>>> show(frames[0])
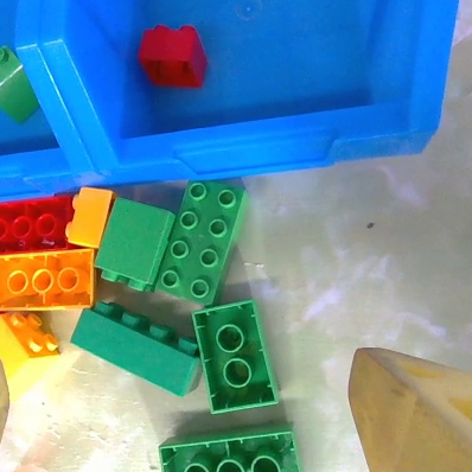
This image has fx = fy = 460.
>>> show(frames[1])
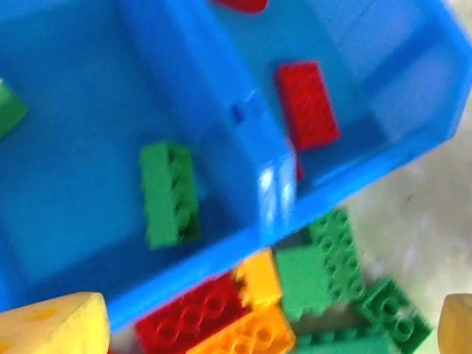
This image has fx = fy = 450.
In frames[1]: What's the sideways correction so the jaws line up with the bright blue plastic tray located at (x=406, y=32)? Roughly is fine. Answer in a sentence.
Laterally, the bright blue plastic tray located at (x=406, y=32) lies away from the gripper tips by 89 millimetres right.

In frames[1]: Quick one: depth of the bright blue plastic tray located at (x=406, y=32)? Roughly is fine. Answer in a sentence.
Along the camera's viewing axis, the bright blue plastic tray located at (x=406, y=32) is 307 millimetres out.

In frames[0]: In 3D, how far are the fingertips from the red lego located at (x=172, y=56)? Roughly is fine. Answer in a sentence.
The separation between the fingertips and the red lego located at (x=172, y=56) measures 199 millimetres.

